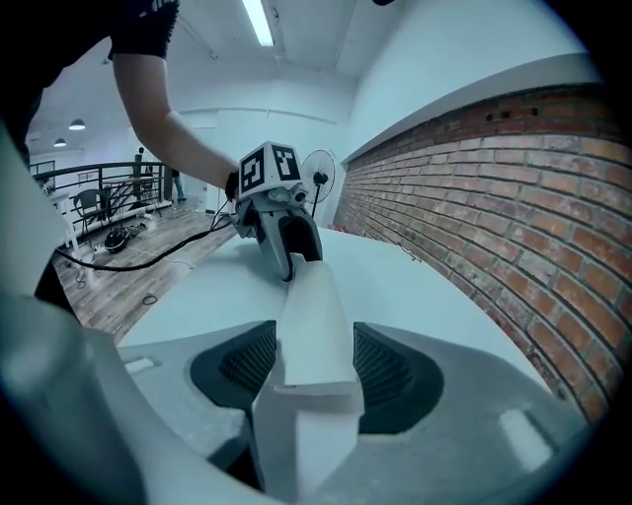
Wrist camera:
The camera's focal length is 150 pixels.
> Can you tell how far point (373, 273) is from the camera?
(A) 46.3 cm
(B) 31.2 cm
(B) 31.2 cm
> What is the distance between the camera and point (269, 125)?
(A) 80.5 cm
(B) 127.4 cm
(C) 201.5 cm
(C) 201.5 cm
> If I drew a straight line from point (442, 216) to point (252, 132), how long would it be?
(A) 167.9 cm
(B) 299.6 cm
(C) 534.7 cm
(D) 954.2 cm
(B) 299.6 cm
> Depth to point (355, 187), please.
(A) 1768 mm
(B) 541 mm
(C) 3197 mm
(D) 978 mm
(A) 1768 mm
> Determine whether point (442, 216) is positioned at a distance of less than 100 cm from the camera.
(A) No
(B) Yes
(B) Yes
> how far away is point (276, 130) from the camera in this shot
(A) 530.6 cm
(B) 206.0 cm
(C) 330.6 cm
(B) 206.0 cm
